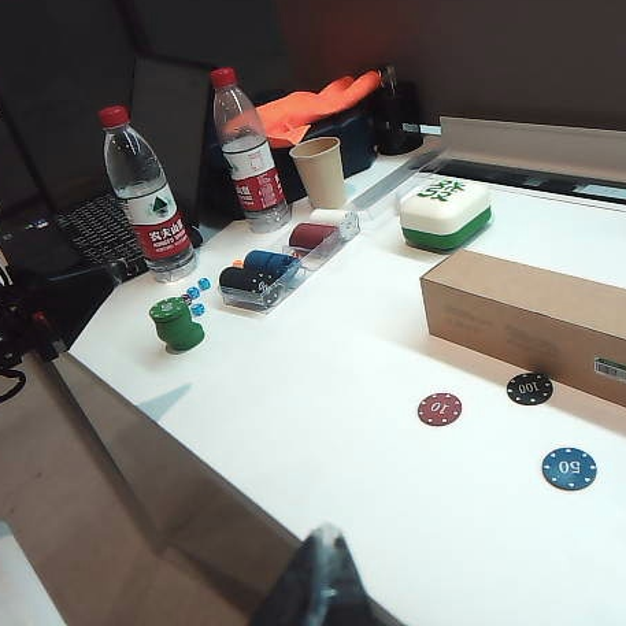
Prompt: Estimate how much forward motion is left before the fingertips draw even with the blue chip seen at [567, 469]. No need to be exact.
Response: 27 centimetres

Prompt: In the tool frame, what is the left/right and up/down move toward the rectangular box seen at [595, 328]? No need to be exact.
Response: right: 17 centimetres, then down: 19 centimetres

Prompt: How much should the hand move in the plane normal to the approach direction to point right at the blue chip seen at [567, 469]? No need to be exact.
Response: right: 14 centimetres, then down: 27 centimetres

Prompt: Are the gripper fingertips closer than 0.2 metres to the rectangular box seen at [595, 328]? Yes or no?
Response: no

